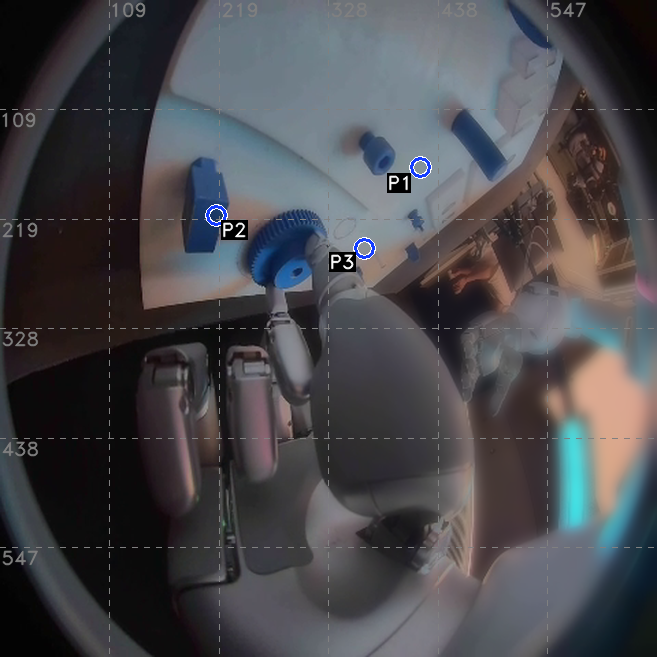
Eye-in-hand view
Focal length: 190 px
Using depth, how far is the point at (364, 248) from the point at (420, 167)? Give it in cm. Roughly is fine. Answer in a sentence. The 3D distance between the point at (364, 248) and the point at (420, 167) comes to 10 cm.
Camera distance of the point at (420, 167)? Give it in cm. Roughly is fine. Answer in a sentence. From the viewpoint of this photo, the point at (420, 167) is 11 cm away.
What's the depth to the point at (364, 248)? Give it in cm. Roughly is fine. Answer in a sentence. Looking through the camera, the point at (364, 248) is about 21 cm away.
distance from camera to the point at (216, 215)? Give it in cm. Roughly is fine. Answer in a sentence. Measured from the camera, the point at (216, 215) is 5 cm away.
